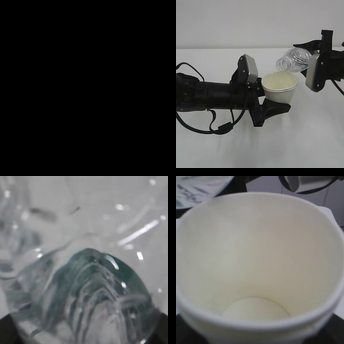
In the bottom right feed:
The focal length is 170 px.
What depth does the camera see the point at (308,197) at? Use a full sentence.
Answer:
The depth of the point at (308,197) is 51.4 inches.
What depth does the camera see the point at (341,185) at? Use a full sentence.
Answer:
The depth of the point at (341,185) is 49.9 inches.
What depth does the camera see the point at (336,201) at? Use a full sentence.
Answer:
The depth of the point at (336,201) is 53.1 inches.
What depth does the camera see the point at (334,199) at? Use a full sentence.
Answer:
The depth of the point at (334,199) is 52.6 inches.
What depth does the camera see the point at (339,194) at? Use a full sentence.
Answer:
The depth of the point at (339,194) is 51.7 inches.
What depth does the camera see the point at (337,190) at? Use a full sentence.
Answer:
The depth of the point at (337,190) is 50.9 inches.
